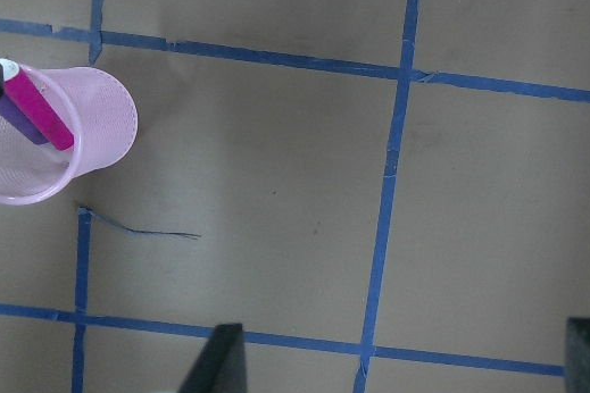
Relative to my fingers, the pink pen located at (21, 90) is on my left.
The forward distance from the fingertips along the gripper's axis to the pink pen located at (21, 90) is 16 cm.
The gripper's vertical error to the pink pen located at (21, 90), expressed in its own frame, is 7 cm up.
